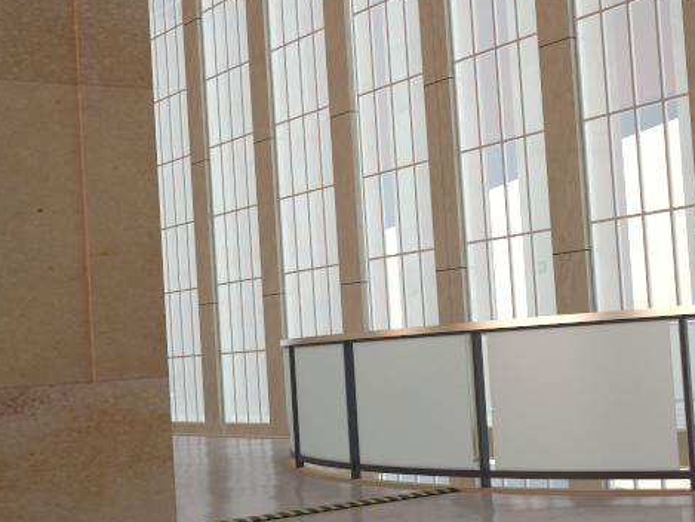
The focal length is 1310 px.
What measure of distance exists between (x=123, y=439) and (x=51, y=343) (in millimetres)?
837

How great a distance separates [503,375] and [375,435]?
2310 mm

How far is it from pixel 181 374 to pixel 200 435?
6619 millimetres

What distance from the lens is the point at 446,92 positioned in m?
24.2

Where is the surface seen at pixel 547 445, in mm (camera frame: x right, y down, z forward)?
(2022, 1867, 13120)

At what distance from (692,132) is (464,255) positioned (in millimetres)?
5949

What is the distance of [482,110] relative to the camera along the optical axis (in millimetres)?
23517

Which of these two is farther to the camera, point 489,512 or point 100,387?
point 489,512

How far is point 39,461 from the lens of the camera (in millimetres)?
8906

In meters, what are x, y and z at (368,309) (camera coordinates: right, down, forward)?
(0.43, 0.98, 26.71)

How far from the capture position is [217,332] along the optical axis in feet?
106

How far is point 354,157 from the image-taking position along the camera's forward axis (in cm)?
2687

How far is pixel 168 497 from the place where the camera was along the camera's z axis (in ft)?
30.7

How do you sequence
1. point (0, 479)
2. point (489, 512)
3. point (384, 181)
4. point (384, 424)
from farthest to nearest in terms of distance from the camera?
1. point (384, 181)
2. point (384, 424)
3. point (489, 512)
4. point (0, 479)

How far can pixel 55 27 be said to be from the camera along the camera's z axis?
9283 millimetres

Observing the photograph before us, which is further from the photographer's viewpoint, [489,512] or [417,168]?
[417,168]

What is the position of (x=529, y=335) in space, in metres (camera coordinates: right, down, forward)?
(1.86, 0.77, 13.29)

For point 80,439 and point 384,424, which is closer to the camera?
point 80,439

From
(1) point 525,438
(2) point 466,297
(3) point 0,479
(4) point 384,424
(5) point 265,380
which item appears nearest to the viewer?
(3) point 0,479

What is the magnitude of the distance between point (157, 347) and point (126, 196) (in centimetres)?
109

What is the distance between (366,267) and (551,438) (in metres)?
13.9

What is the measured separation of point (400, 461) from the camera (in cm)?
1480

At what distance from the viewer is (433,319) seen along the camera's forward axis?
81.6 ft
